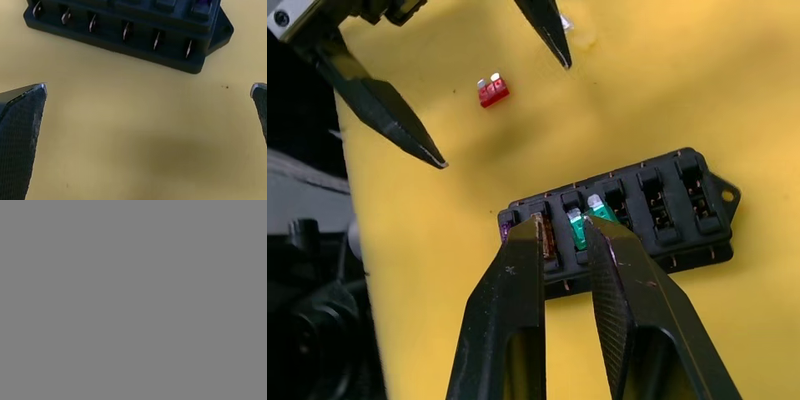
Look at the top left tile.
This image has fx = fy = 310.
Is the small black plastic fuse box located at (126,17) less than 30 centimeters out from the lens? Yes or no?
yes
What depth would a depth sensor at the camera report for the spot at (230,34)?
14.4 centimeters
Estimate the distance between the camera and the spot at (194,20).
12.6 centimeters
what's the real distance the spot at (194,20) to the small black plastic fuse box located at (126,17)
3.0 centimeters
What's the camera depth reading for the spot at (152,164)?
12.7 centimeters
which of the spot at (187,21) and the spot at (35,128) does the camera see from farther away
the spot at (187,21)
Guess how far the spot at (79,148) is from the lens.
13.0 centimeters
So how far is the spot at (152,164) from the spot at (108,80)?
4.5 centimeters
